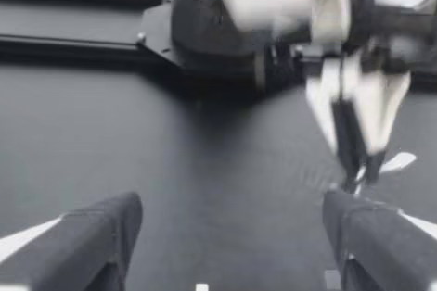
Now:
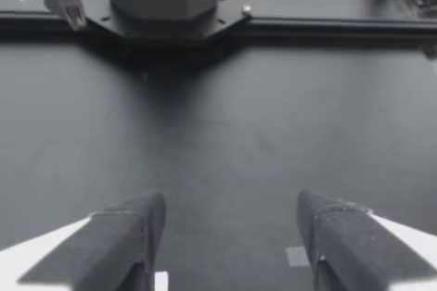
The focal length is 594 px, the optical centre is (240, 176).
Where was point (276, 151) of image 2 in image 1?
[319, 180]
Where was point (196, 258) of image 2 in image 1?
[236, 273]
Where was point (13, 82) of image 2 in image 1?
[77, 103]
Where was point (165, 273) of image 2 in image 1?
[206, 286]
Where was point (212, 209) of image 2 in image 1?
[254, 230]
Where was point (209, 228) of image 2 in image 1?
[250, 246]
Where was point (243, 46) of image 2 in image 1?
[293, 83]
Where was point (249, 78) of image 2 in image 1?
[297, 112]
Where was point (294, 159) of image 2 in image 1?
[336, 189]
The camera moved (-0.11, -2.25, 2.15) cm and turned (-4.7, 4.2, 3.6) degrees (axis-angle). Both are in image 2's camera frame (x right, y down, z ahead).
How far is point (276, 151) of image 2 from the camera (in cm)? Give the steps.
Match in image 1: (319, 180)
Lens distortion: small
Corrected for the turn = (319, 180) rotated by (4.7, -4.2, -3.6) degrees = (274, 128)
Shift in y = 128 − 151 = -23 px
Pixels from centre = 128 − 176 = -48 px
Depth = (focal length × move down − pixels from centre × move ahead) / shift = (594 × (-2.25) − (-48) × 2.15) / (-23) = (-1336.5 − (-103.2)) / (-23) = -1233.3 / (-23) = 53.6 cm
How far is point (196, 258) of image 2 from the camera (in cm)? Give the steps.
Match in image 1: (236, 273)
Lens distortion: small
Corrected for the turn = (236, 273) rotated by (4.7, -4.2, -3.6) degrees = (197, 225)
Shift in y = 225 − 258 = -33 px
Pixels from centre = 225 − 176 = 49 px
Depth = (focal length × move down − pixels from centre × move ahead) / shift = (594 × (-2.25) − 49 × 2.15) / (-33) = (-1336.5 − 105.35) / (-33) = -1441.85 / (-33) = 43.7 cm
